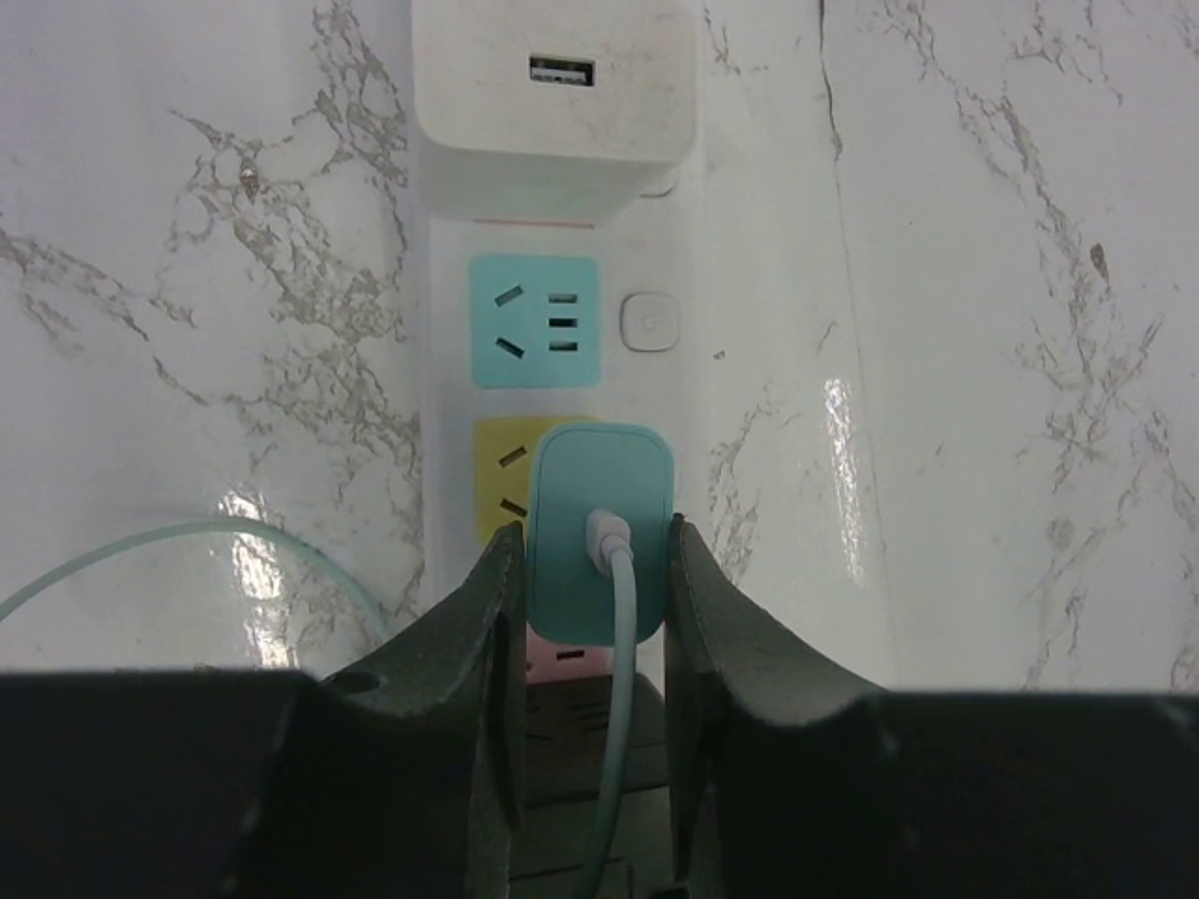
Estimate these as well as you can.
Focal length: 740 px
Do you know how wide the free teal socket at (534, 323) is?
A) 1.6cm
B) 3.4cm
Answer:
B)
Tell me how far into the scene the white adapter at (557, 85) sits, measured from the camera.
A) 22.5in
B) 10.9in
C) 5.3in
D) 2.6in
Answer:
C)
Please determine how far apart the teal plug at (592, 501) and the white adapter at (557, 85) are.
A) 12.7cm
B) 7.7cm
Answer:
B)
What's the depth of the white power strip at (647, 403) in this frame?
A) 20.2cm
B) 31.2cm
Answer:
A)
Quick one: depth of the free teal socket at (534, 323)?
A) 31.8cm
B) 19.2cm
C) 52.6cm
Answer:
B)
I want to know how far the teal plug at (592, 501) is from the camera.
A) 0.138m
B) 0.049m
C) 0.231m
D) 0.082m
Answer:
A)
